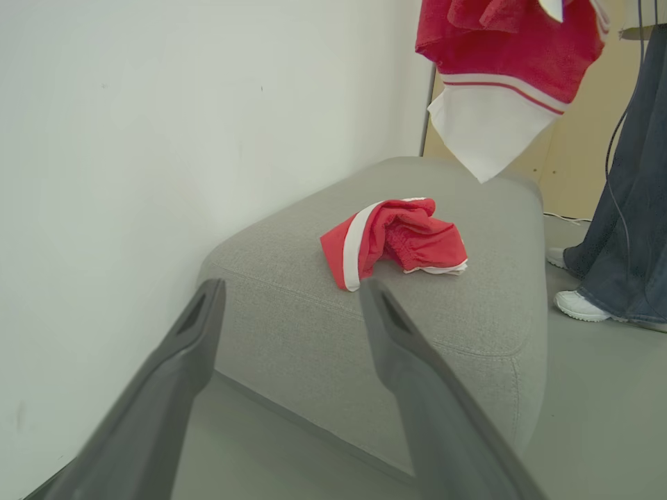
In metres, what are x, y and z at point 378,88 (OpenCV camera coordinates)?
(0.156, -0.563, 1.191)

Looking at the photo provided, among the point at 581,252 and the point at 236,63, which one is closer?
the point at 236,63

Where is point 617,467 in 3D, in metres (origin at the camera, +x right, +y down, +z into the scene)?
(0.510, 0.391, 0.638)

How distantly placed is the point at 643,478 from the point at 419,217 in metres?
0.644

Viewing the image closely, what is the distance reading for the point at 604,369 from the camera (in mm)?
859

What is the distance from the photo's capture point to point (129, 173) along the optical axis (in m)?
0.483

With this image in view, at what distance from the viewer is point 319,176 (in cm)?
100.0

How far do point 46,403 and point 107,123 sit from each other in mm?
424

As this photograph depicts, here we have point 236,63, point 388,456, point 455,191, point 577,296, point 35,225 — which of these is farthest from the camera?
point 577,296

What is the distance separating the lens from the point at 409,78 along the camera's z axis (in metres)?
1.448

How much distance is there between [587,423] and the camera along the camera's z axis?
718 millimetres

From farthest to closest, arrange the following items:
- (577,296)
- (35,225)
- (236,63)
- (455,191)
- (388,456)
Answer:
(577,296) > (455,191) > (236,63) > (388,456) > (35,225)

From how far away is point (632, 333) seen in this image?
98.2cm

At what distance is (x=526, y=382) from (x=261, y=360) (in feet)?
1.208

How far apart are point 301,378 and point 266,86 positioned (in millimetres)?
575

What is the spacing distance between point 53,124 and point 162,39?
205mm

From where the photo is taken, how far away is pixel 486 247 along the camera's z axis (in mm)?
586

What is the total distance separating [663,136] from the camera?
0.776m

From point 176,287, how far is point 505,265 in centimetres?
57.1

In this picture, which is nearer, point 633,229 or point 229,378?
point 229,378

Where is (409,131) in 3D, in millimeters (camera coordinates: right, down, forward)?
(360, -562, 1645)

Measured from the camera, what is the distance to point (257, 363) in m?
0.559

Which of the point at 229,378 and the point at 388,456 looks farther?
the point at 229,378
